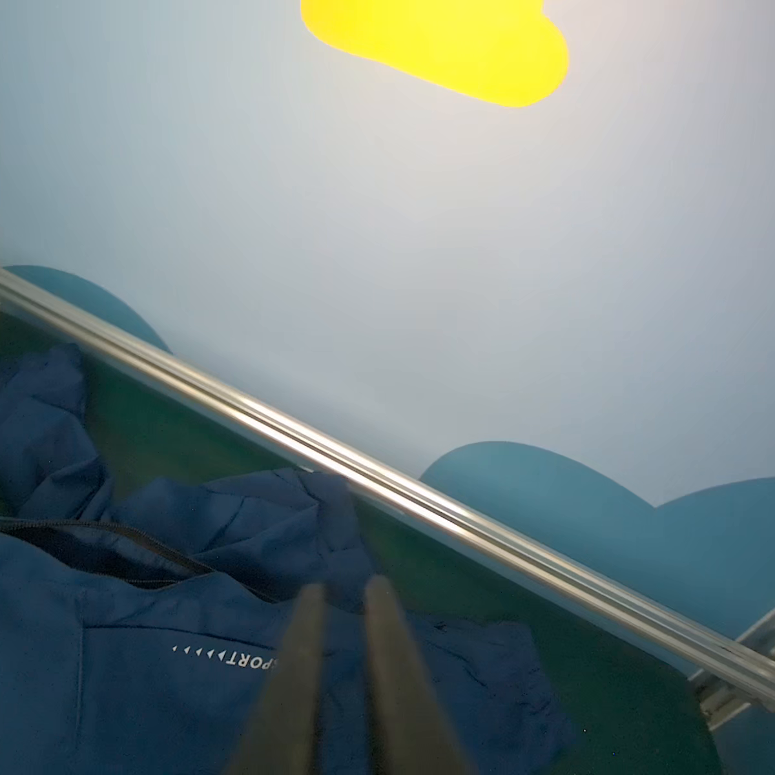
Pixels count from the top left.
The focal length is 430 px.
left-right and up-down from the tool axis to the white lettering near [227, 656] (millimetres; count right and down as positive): [-84, 267]
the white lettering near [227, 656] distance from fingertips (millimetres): 317
